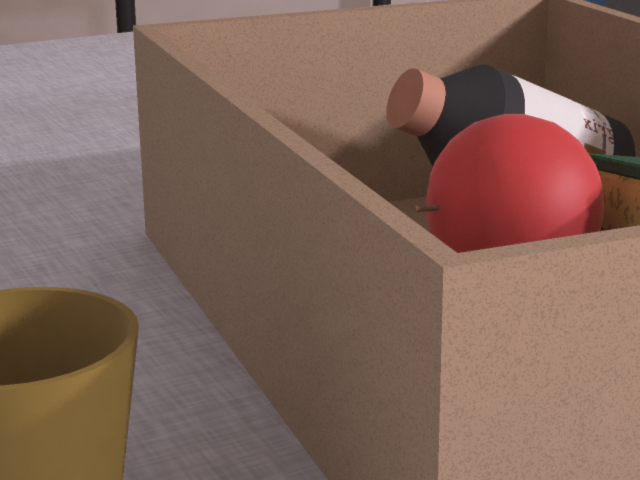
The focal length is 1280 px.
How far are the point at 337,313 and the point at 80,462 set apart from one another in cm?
10.2

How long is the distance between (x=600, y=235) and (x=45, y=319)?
0.199m

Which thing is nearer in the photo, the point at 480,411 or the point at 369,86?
the point at 480,411

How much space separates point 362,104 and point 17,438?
1.306ft

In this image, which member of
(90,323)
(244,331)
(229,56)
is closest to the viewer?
(90,323)

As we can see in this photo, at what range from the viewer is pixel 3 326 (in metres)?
0.457

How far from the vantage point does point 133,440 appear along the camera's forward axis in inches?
20.17

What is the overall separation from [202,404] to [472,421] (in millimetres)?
186

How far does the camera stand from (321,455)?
1.594 ft

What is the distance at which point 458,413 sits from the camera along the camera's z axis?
37.8 cm

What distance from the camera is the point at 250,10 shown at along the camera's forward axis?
126.09 inches

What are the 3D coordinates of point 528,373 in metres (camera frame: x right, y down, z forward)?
(0.062, 0.040, 0.383)

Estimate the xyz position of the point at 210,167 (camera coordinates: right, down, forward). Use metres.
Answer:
(-0.050, -0.033, 0.581)

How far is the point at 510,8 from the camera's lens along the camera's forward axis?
0.762 metres

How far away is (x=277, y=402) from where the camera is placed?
20.92 inches

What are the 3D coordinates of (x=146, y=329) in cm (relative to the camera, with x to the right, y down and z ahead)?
(-8.3, 4.3, 61.2)

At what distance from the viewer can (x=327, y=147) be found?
748 mm

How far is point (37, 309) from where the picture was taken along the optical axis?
0.458 meters

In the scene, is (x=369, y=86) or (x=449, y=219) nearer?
(x=449, y=219)

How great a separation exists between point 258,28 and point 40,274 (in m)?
0.179

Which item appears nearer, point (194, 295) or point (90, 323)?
point (90, 323)

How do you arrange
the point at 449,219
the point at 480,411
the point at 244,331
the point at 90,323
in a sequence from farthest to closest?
1. the point at 244,331
2. the point at 449,219
3. the point at 90,323
4. the point at 480,411

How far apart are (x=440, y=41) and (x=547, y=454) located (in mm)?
400
